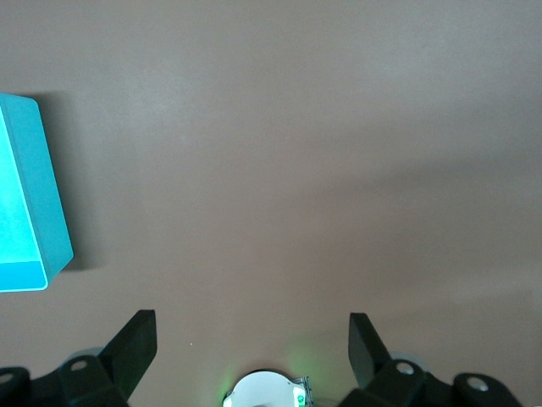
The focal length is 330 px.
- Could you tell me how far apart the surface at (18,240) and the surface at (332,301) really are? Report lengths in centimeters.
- 63.4 cm
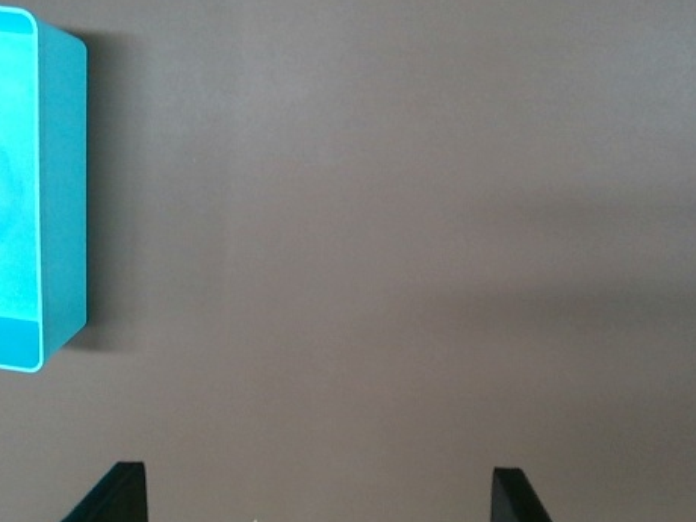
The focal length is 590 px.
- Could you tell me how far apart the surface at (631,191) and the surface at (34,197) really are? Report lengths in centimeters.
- 61.2 cm
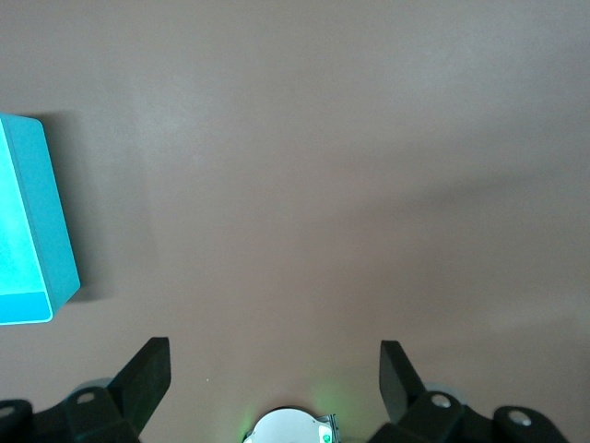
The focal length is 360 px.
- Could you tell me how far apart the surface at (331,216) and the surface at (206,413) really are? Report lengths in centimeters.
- 48.5 cm
